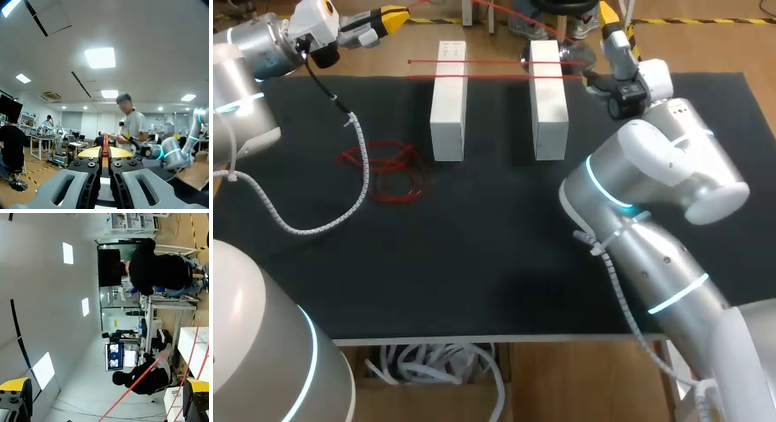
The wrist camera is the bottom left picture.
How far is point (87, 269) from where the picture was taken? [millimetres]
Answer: 4893
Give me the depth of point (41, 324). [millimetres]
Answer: 2382
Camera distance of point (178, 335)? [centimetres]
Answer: 236.4
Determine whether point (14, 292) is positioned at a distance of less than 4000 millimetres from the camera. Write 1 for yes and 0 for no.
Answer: 1
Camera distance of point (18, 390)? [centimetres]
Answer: 6.2
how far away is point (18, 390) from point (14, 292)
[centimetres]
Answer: 213.3
